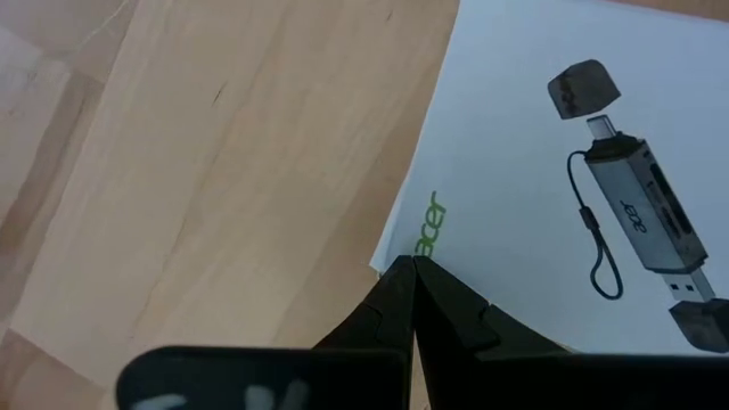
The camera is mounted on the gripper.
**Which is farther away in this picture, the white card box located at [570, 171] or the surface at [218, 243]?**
surface at [218, 243]

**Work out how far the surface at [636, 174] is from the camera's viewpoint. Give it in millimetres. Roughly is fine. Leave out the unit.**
89

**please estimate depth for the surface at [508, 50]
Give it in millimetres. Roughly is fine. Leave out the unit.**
94

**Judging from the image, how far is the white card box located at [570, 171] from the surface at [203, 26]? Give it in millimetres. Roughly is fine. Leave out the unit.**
109

